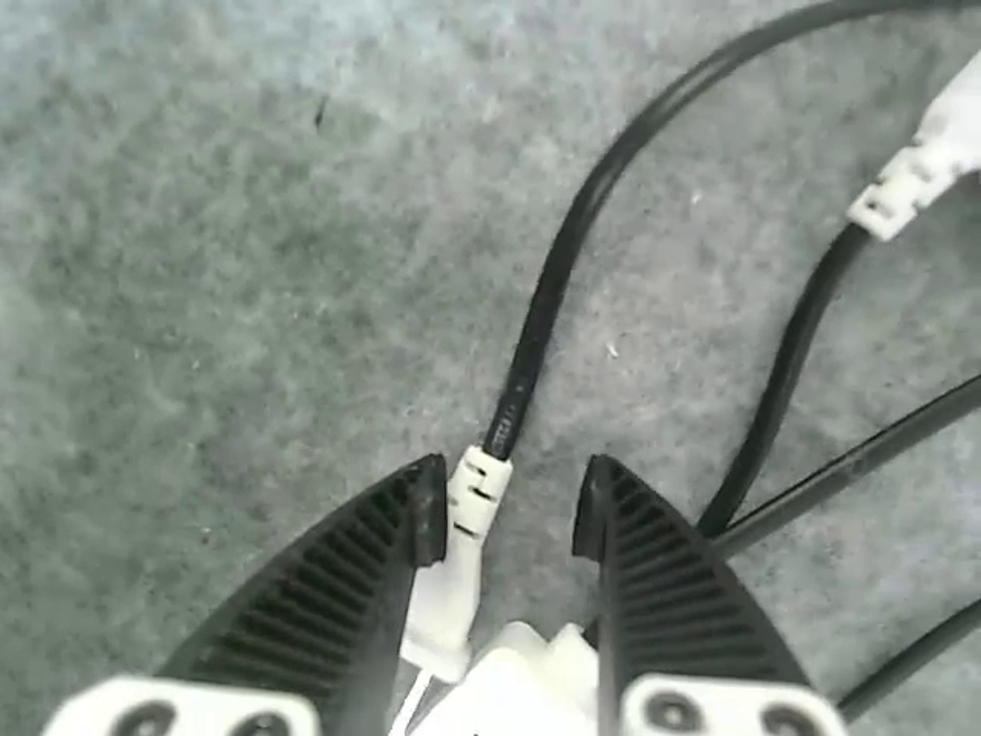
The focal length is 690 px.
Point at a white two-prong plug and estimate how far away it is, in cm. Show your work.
Position in the image: (457, 577)
Endpoints: (428, 673), (481, 449)
Size in the image = √((481 - 428)² + (673 - 449)²) = 230 px
Physical size ≈ 4.7 cm
Distance from the camera = focal length · physical size / size in the image = 690 · 4.7 / 230 = 14.1 cm
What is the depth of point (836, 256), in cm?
12.9
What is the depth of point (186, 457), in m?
0.141
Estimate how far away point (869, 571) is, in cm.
14.6
